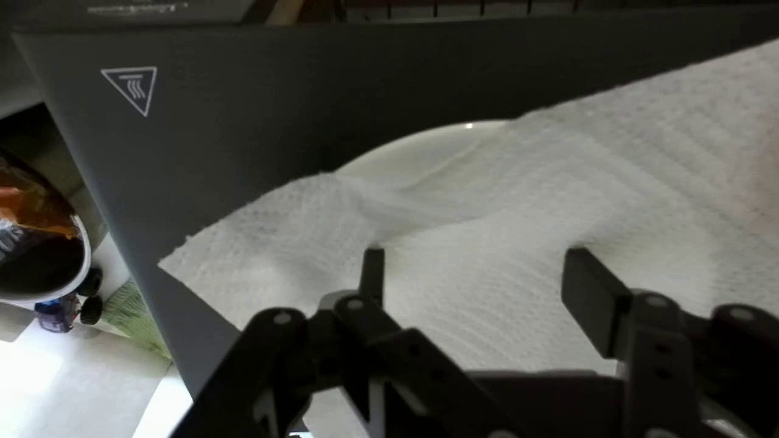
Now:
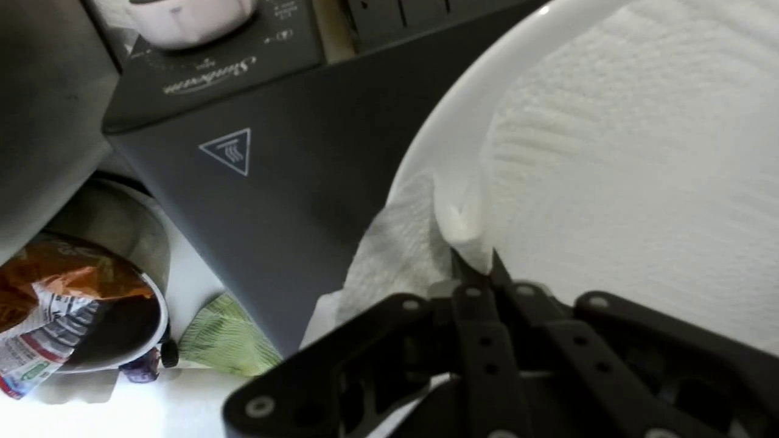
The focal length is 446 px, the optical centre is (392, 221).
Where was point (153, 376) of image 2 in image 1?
[66, 327]
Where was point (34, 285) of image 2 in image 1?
out of view
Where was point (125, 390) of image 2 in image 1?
[33, 335]
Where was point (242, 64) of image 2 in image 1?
[172, 6]
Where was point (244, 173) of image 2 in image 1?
[144, 113]
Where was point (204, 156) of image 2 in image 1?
[105, 82]
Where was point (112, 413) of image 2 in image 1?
[12, 355]
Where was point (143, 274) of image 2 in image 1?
[76, 216]
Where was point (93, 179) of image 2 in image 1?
hidden
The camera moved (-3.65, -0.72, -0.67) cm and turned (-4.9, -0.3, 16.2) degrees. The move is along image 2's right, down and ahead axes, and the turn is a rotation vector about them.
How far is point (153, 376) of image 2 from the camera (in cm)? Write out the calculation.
Same point in image 1: (66, 327)
Lens distortion: small
With the camera's turn undone = (66, 327) rotated by (4.9, 0.3, -16.2) degrees = (113, 371)
Parallax in x = 113 − 153 = -40 px
Pixels from centre = 113 − 392 = -279 px
Depth = (focal length × move right − pixels from centre × move ahead) ÷ parallax = (446 × (-3.65) − (-279) × (-0.67)) ÷ (-40) = (-1627.9 − 186.93) ÷ (-40) = -1814.83 ÷ (-40) = 45.4 cm
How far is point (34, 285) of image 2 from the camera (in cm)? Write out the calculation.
Same point in image 1: out of view, so can't triangulate
Estimated depth ≈ 25.6 cm
